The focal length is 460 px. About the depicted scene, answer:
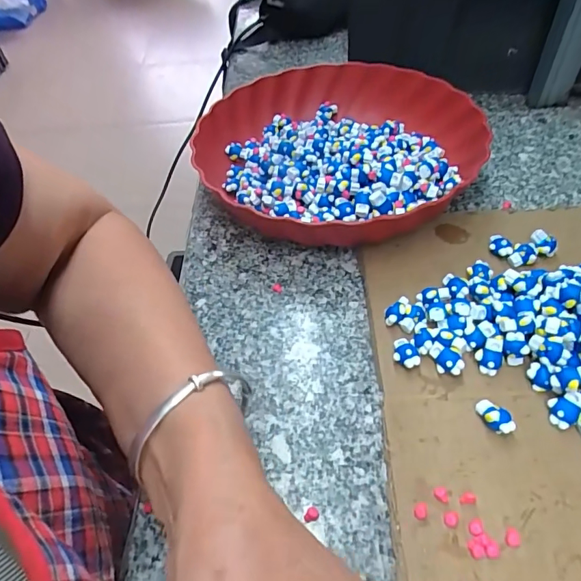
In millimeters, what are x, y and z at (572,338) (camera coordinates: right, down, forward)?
(165, 28, 270)

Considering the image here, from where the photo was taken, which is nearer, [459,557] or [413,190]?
[459,557]

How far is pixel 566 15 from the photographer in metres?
0.442

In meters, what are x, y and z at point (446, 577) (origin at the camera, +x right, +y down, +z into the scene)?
(0.074, 0.137, 0.220)

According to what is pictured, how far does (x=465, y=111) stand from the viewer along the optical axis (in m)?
0.408

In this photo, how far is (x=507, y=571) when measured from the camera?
0.719 ft

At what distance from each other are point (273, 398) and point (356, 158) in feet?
0.599

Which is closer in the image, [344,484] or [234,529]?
[234,529]

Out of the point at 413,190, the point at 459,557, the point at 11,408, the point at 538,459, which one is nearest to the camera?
the point at 11,408

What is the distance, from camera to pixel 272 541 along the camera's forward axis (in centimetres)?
14.1

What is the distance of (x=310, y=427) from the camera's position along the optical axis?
0.902 ft

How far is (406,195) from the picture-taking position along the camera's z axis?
1.148ft

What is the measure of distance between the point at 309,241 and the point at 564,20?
34.9 cm

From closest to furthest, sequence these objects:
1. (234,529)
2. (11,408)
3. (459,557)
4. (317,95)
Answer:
(234,529) → (11,408) → (459,557) → (317,95)

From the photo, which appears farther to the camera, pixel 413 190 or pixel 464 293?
pixel 413 190

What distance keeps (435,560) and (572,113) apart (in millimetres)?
461

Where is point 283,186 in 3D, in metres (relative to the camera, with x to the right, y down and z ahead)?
(-0.006, -0.085, 0.380)

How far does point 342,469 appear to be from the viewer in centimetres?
25.8

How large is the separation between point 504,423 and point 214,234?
0.257 metres

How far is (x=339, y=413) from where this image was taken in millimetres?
280

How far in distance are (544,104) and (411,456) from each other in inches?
16.71

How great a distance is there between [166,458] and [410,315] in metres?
0.185

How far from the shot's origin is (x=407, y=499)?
0.243 metres
